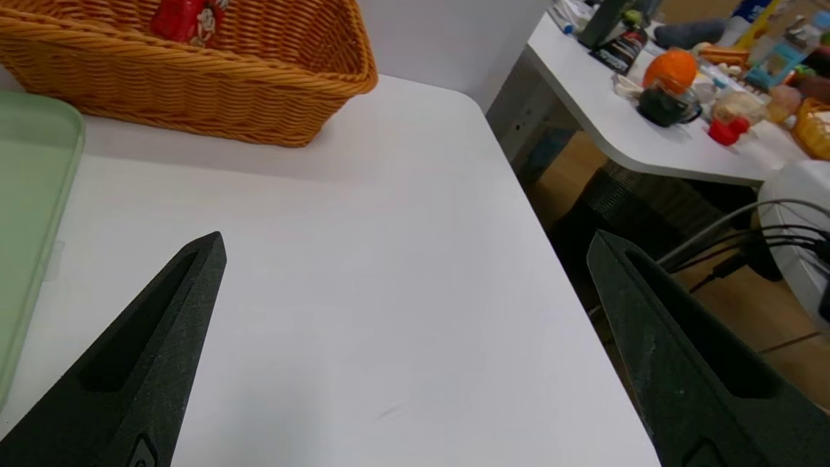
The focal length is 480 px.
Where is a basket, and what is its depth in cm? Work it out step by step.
Position in the image: (199, 95)
Opposite edges: (10, 73), (377, 73)
Apparent span = 377 - 10 = 367 px
Actual span: about 26.6 cm
Distance = focal length * actual span / apparent span = 480 * 26.6 / 367 = 34.8 cm
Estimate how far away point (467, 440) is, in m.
0.296
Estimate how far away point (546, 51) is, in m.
0.778
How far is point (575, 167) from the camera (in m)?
2.094
